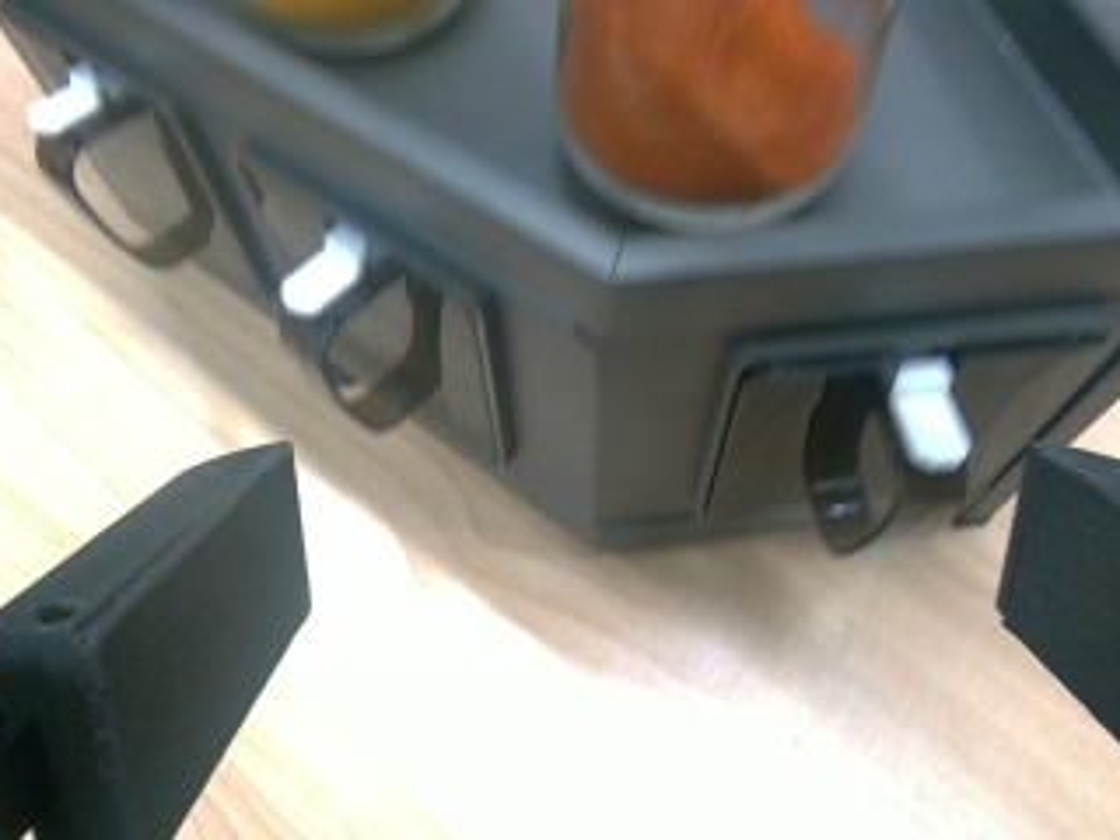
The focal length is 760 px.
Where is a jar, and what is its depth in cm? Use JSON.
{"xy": [715, 89], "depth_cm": 12.9}
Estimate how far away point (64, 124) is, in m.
0.199
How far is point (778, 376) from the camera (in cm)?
14.8
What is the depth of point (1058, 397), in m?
0.180
